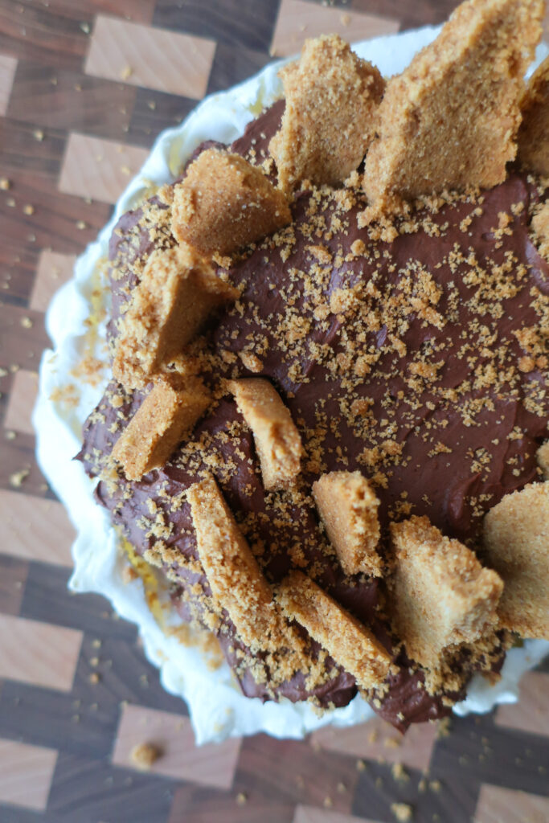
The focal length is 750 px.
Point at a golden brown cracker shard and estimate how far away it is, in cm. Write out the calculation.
Position in the image: (231, 566)
Edges: (197, 483), (263, 644)
Span in pixels = √((263 − 197)² + (644 − 483)²) = 174 px
Physical span ≈ 4.8 cm
Distance = focal length × physical span ÷ span in pixels = 750 × 4.8 ÷ 174 = 20.7 cm
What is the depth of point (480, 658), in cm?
23.7
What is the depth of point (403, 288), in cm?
21.6
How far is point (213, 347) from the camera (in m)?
0.220
